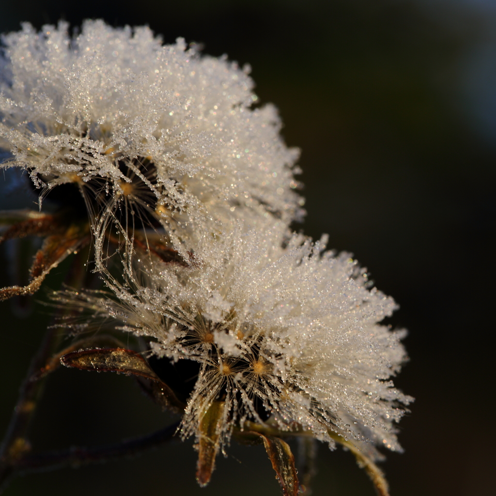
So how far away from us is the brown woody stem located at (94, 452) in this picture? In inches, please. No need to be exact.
It's roughly 2 in from the lens.
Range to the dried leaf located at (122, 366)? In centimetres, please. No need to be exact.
I'd say 4 cm.
